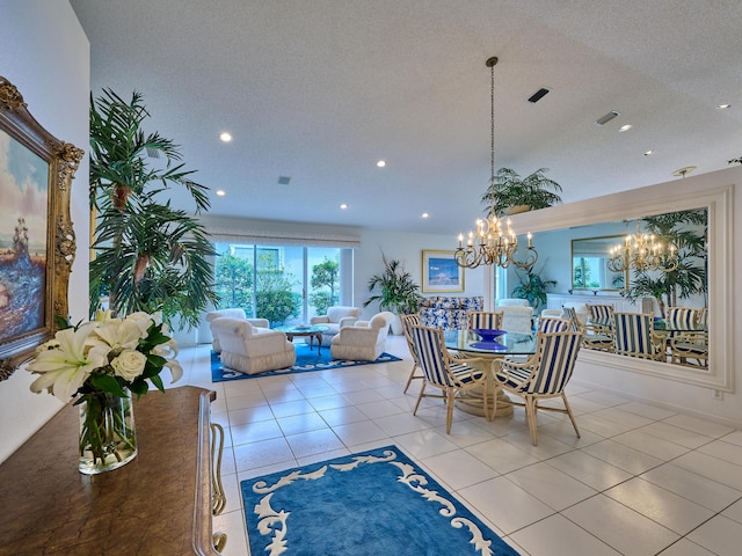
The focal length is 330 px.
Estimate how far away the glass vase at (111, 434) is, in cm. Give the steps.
Opposite edges: (111, 400), (111, 471)
Real span ~ 20.6 cm
Span in pixels = 471 - 400 = 71 px
Distance = focal length * real span / span in pixels = 330 * 20.6 / 71 = 95.7 cm
